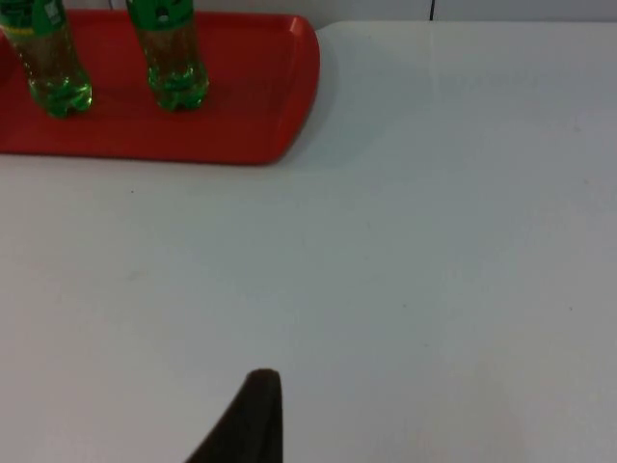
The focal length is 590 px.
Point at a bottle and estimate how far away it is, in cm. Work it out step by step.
Pixel: (35, 26)
Endpoints: (21, 63), (73, 44)
Apparent span = √((73 − 21)² + (63 − 44)²) = 55 px
Actual span ≈ 5.3 cm
Distance = focal length × actual span ÷ apparent span = 590 × 5.3 ÷ 55 = 56.9 cm
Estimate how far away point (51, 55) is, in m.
0.567
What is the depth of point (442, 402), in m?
0.413
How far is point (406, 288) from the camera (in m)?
0.474
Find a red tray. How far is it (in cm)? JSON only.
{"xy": [260, 57], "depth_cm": 67.8}
